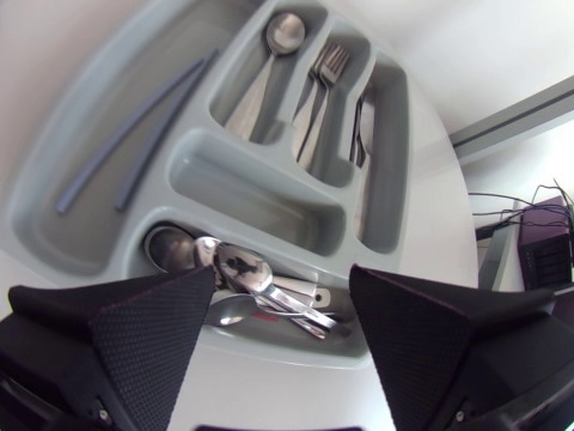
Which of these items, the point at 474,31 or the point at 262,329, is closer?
the point at 262,329

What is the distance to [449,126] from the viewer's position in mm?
708

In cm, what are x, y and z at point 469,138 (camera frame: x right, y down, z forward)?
(37.2, -15.2, 44.7)

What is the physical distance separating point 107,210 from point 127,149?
0.153 ft

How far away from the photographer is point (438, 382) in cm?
5.0

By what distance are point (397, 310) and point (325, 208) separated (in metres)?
0.132

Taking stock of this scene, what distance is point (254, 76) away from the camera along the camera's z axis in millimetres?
235

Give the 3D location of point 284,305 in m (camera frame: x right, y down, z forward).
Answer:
(-0.002, 0.064, 0.186)

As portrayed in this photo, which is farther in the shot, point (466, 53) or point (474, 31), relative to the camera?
point (466, 53)

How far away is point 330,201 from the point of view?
0.193 m

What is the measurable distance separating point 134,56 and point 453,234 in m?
0.469

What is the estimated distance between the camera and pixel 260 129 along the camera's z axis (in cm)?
21.6

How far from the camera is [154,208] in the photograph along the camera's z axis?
5.25 inches

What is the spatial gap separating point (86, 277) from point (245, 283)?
95mm

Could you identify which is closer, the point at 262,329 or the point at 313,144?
the point at 262,329

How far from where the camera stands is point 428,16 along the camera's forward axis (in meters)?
0.411

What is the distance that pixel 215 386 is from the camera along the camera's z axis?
0.161m
